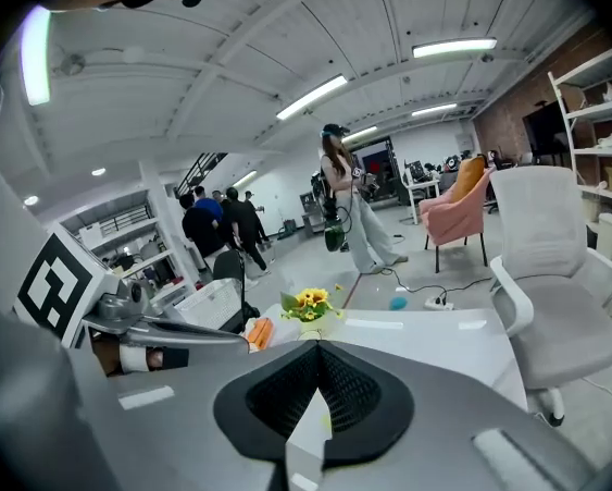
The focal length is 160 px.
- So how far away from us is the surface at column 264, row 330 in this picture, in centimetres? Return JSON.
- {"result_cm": 60}
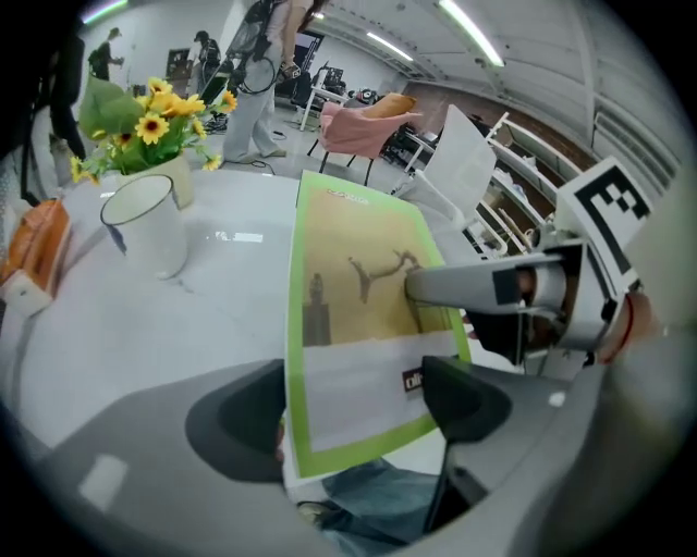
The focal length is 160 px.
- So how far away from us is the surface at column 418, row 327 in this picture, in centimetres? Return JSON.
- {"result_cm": 12}
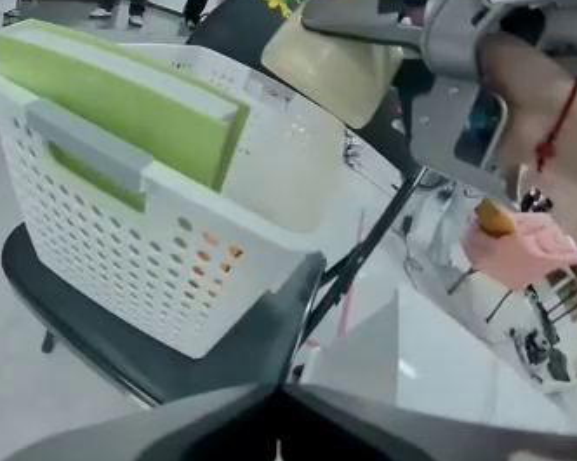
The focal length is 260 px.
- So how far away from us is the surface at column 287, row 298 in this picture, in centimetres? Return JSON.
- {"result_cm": 37}
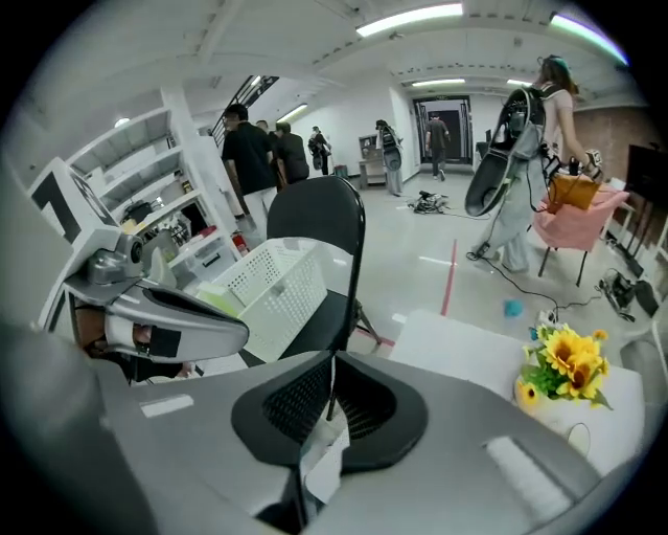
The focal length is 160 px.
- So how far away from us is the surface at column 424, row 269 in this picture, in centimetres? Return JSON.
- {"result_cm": 113}
